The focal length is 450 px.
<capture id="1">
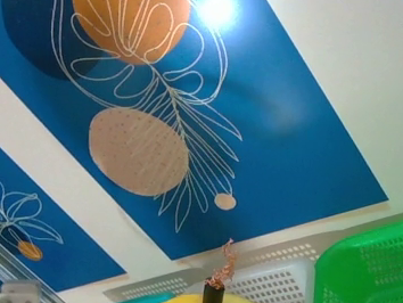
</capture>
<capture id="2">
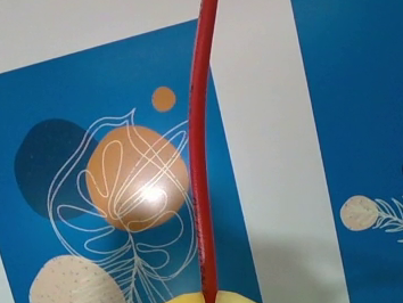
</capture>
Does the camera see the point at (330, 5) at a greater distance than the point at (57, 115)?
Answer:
No
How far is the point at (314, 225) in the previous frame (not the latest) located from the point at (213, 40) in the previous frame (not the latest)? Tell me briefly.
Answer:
Close to 32.9 centimetres.
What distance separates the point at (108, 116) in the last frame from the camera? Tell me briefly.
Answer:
Estimated at 66.5 centimetres.
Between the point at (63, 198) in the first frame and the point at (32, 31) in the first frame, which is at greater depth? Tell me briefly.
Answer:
Farther: the point at (63, 198) in the first frame
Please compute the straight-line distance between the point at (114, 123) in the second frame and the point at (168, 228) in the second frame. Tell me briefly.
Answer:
17.6 centimetres or so.
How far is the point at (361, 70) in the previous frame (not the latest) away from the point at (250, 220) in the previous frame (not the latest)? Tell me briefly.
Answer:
About 30.9 centimetres apart.
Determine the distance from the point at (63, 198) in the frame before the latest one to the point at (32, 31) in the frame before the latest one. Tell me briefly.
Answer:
Close to 32.7 centimetres.
